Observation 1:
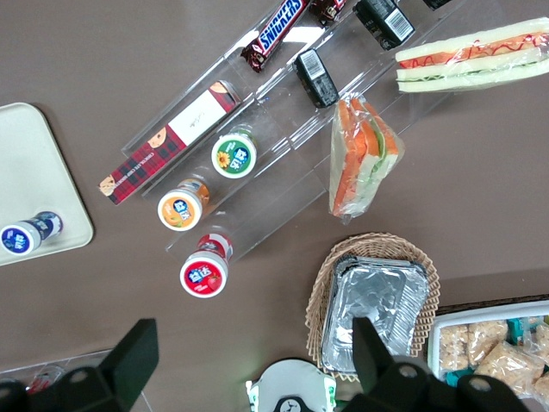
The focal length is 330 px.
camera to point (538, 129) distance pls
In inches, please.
22.1
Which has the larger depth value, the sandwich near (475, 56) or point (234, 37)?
point (234, 37)
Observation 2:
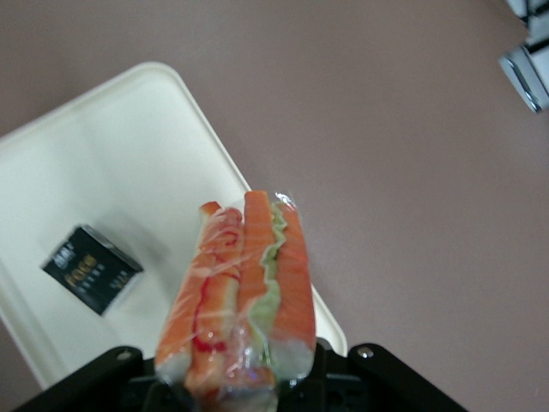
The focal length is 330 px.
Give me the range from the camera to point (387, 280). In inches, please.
14.0
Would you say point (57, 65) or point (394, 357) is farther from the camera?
point (57, 65)
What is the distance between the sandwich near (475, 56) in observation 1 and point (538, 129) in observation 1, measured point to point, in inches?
13.2
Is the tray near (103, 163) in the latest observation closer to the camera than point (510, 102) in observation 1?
yes
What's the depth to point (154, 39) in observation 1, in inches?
20.8
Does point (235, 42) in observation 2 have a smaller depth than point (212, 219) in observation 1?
yes
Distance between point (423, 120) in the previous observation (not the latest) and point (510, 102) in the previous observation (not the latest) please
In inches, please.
5.8
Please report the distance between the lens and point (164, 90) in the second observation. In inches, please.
13.9
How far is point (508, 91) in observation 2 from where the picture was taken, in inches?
15.3
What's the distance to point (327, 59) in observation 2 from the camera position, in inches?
14.7
